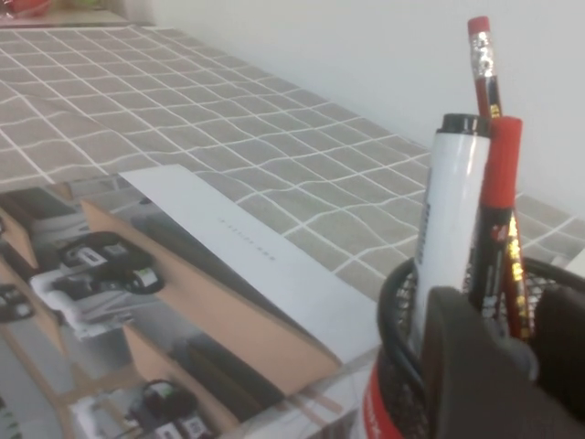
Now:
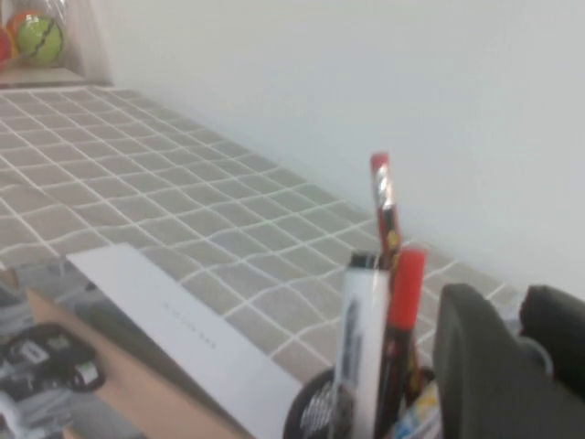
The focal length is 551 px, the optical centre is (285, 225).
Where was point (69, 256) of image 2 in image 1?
[121, 173]
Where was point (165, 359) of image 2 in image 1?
[224, 269]
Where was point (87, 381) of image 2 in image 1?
[146, 285]
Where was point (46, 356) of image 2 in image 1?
[103, 260]
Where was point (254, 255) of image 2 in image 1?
[308, 182]
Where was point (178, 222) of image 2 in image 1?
[228, 150]
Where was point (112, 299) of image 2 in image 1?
[167, 213]
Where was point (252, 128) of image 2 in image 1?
[301, 63]
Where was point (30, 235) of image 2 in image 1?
[81, 157]
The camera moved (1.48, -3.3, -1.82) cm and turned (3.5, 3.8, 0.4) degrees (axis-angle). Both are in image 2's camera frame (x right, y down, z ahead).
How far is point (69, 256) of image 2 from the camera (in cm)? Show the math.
In image 1: (121, 173)
Lens distortion: small
With the camera's turn undone = (121, 173) rotated by (-3.5, -3.8, -0.4) degrees = (81, 207)
Disparity in y = 207 - 256 = -49 px
Pixels from centre = 207 - 225 = -18 px
Depth = (focal length · move down - pixels from centre · move ahead) / disparity = (551 · (-3.3) - (-18) · (-1.82)) / (-49) = (-1818.3 - 32.76) / (-49) = -1851.06 / (-49) = 37.8 cm
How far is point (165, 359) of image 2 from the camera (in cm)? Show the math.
In image 1: (224, 269)
Lens distortion: small
With the camera's turn undone = (224, 269) rotated by (-3.5, -3.8, -0.4) degrees = (187, 304)
Disparity in y = 304 - 359 = -55 px
Pixels from centre = 304 - 225 = 79 px
Depth = (focal length · move down - pixels from centre · move ahead) / disparity = (551 · (-3.3) - 79 · (-1.82)) / (-55) = (-1818.3 - (-143.78)) / (-55) = -1674.52 / (-55) = 30.4 cm
